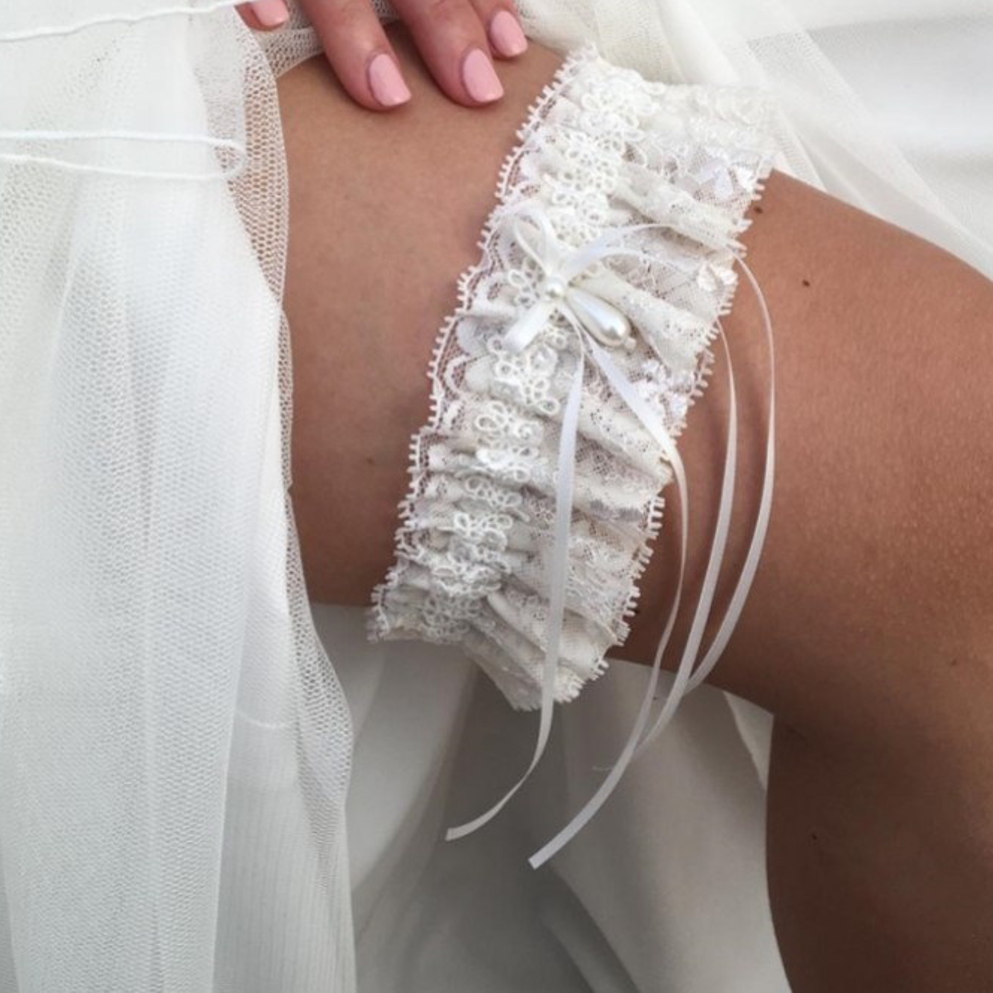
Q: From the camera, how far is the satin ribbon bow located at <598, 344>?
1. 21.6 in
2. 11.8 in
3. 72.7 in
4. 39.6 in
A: 1.
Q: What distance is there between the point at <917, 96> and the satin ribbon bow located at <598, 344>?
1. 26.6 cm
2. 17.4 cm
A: 2.
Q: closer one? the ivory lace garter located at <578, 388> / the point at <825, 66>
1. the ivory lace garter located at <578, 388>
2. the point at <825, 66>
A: 1.
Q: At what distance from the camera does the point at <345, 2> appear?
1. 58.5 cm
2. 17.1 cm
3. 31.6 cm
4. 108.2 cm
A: 1.
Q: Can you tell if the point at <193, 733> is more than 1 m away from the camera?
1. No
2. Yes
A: 1.
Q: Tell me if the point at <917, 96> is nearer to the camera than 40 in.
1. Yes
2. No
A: 1.
